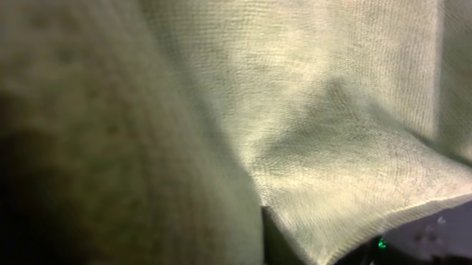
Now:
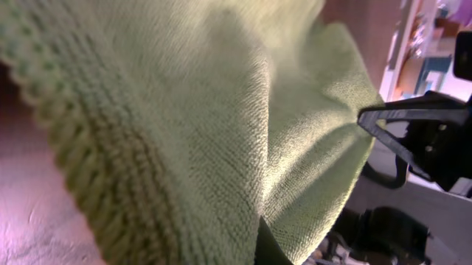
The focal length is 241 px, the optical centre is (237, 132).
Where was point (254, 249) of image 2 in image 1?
on the gripper
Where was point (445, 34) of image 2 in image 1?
out of view
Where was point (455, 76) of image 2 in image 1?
out of view
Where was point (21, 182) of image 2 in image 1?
out of view
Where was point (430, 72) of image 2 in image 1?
out of view
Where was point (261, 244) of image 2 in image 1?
on the gripper
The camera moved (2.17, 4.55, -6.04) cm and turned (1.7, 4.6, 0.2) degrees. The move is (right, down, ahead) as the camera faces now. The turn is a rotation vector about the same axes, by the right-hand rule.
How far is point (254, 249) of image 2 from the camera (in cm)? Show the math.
Same point in image 1: it moves with the camera, so can't triangulate
Estimated depth: about 6.1 cm
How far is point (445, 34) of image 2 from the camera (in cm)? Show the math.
Same point in image 1: out of view, so can't triangulate
Estimated depth: about 136.6 cm
